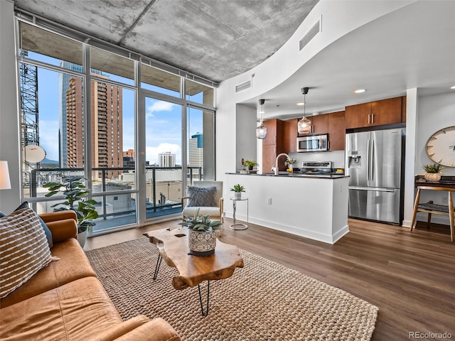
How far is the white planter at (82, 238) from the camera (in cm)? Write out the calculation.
Endpoints: (86, 230), (82, 248)
Actual size ~ 24.6 cm
Apparent size = sqrt((86 - 82)**2 + (248 - 230)**2) = 18 px
Focal length ~ 220 px
Distance from the camera = focal length * actual size / apparent size = 220 * 24.6 / 18 = 300.7 cm
